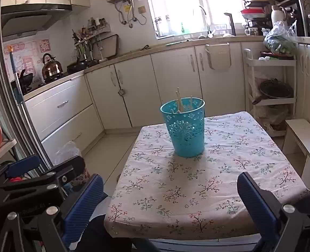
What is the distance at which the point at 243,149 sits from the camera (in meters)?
0.458

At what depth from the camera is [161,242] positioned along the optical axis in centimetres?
64.5

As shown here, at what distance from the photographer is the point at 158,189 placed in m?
0.413

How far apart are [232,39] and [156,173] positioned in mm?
1133

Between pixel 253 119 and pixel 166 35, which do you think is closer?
pixel 253 119

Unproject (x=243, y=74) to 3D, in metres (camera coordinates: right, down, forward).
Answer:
(0.695, -0.415, 1.135)

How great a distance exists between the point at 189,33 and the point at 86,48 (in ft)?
4.192

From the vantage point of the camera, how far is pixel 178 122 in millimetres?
453

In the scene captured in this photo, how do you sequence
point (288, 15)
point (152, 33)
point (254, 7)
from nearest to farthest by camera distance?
point (288, 15) < point (254, 7) < point (152, 33)

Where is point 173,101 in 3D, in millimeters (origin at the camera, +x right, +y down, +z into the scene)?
(61, -82, 546)

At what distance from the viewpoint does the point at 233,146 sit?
0.491m

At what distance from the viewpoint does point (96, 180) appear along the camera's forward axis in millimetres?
103

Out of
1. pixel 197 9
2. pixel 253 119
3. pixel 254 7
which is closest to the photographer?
pixel 253 119

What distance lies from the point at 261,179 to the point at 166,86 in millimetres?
1174

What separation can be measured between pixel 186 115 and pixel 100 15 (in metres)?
2.022

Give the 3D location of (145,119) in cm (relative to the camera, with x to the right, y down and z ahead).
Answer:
(-9.1, -6.4, 161.3)

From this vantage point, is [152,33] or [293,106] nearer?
[293,106]

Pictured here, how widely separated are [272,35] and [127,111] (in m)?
1.420

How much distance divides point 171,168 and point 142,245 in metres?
0.279

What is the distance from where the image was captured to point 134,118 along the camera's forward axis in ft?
5.389

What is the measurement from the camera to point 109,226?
1.106 feet

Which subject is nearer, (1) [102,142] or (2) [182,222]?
(2) [182,222]

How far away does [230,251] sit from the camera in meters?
0.502
